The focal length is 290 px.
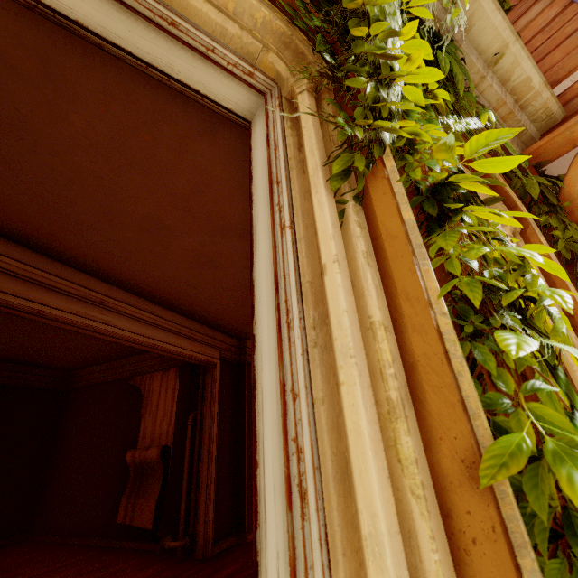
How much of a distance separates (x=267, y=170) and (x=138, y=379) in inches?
298

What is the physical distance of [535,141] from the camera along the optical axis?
10.3 ft

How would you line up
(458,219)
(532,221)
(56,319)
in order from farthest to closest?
(56,319) > (532,221) > (458,219)

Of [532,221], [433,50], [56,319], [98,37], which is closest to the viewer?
[98,37]

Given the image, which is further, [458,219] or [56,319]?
[56,319]

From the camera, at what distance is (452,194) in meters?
1.07

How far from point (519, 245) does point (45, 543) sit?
1018cm

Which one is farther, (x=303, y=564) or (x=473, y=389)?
(x=473, y=389)

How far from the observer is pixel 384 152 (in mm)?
1158

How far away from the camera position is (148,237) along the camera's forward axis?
136 inches

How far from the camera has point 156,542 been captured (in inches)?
210

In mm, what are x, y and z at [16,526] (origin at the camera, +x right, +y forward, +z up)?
(-6341, 6730, -5542)

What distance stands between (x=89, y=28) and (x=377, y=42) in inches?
48.3

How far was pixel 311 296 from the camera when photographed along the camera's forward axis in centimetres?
93

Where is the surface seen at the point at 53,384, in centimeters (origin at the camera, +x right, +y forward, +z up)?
(-658, 808, -266)

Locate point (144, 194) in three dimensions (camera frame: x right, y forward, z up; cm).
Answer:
(-145, 289, 95)

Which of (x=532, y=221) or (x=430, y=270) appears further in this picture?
(x=532, y=221)

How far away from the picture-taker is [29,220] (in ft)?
10.2

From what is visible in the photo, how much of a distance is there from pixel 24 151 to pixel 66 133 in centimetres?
45

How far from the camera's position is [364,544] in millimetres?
598

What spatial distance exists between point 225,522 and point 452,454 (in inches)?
245

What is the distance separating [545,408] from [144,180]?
315cm

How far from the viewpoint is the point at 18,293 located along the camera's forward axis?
3.32 metres
